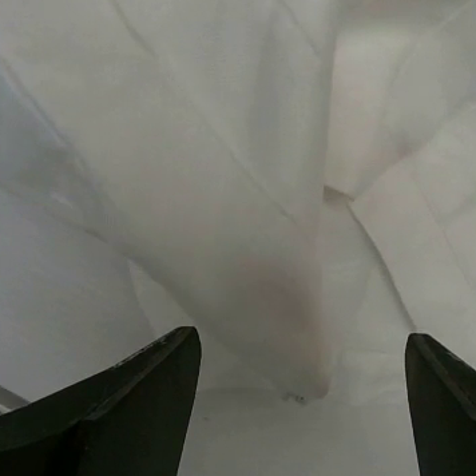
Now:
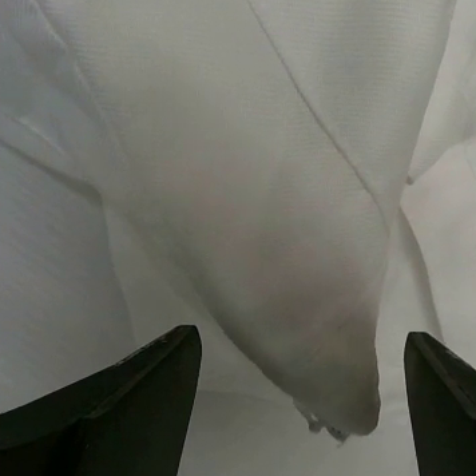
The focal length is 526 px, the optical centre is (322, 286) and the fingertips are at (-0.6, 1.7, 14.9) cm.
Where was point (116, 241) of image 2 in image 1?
[128, 262]
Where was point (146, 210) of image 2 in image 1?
[134, 248]
